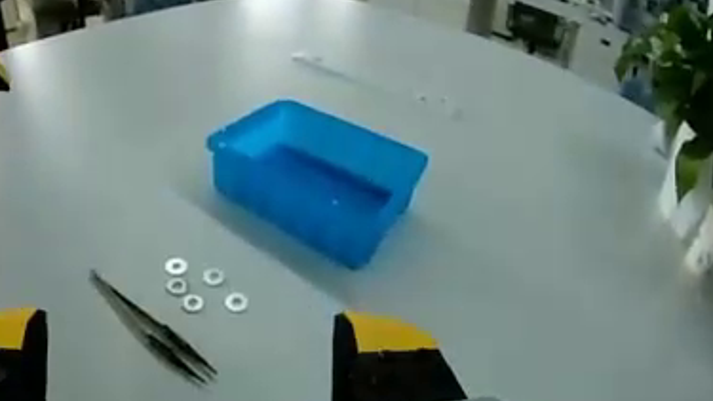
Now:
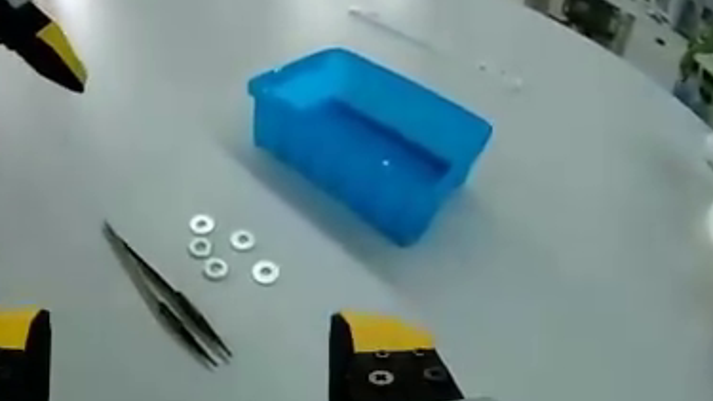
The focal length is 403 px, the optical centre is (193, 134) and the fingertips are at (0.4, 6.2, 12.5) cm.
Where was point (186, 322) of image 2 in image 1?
[175, 350]
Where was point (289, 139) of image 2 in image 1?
[246, 186]
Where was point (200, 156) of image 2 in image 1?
[167, 206]
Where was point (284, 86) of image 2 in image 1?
[239, 139]
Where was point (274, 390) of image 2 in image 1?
out of view
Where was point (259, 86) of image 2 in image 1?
[216, 142]
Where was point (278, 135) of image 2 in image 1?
[236, 184]
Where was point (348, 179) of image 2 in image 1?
[301, 217]
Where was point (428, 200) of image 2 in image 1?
[374, 227]
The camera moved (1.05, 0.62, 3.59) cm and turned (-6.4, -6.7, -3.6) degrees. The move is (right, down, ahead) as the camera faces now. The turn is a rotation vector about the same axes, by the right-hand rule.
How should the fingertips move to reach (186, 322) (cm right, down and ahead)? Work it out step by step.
Match in image 1: (175, 350)
Lens distortion: too large to triangulate
Depth ≈ 20.4 cm
Right of the camera ≈ -0.3 cm
Down from the camera ≈ 10.4 cm
From the fingertips = (right, down, depth) − fingertips = (-0.3, 10.4, 20.4) − (0.4, 6.2, 12.5) = (-0.7, 4.2, 7.9) cm
Would closing now pinch that exact spot? no
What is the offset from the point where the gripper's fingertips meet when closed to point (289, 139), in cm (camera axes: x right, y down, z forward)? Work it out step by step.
Match in image 1: (246, 186)
Lens distortion: small
Corrected for the turn = (246, 186) rotated by (6.4, 6.7, 3.6) degrees = (292, 146)
Shift in y = 146 − 139 = 7 px, too small to triangulate
Depth ≈ 29.3 cm
Right of the camera ≈ 7.2 cm
Down from the camera ≈ 0.4 cm
From the fingertips = (right, down, depth) − fingertips = (7.2, 0.4, 29.3) − (0.4, 6.2, 12.5) = (6.8, -5.8, 16.8) cm
Would closing now pinch that exact spot? no
